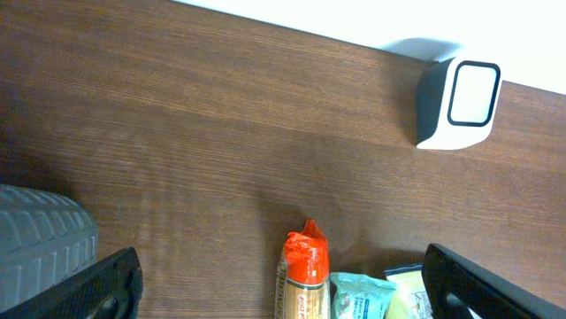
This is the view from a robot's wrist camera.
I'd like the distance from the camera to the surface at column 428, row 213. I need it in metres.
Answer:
0.443m.
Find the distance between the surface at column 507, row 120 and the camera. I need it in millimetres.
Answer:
498mm.
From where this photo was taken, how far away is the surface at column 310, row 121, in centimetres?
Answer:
41.8cm.
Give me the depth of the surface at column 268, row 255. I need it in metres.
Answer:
0.383m.
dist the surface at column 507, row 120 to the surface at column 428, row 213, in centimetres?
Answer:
23.3cm.
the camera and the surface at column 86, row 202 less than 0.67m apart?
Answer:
Yes.
